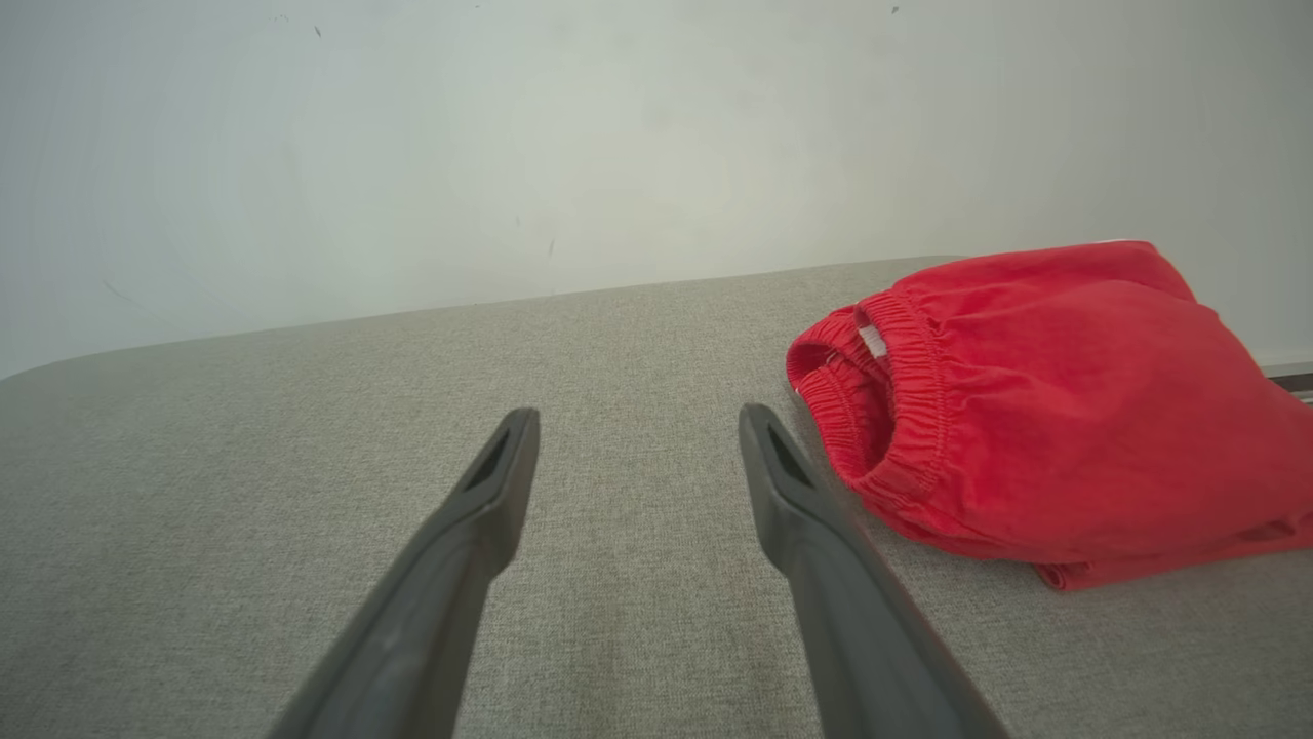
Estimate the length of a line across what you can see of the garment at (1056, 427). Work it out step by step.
True size ≈ 12.9 cm
Endpoints: (1024, 253), (1086, 586)
Size in the image = √((1086 − 1024)² + (586 − 253)²) = 339 px
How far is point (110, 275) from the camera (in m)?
0.572
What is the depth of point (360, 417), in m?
0.282
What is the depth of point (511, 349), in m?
0.336
